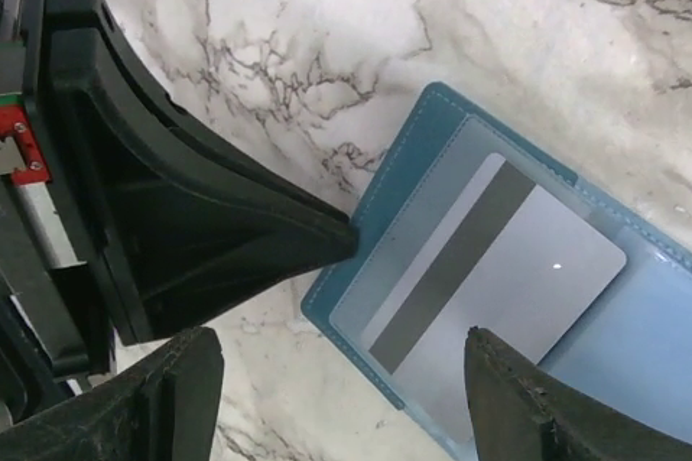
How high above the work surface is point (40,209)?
11.8 cm
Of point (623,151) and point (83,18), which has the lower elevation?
point (623,151)
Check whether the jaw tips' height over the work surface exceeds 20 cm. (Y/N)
N
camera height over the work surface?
20.7 cm
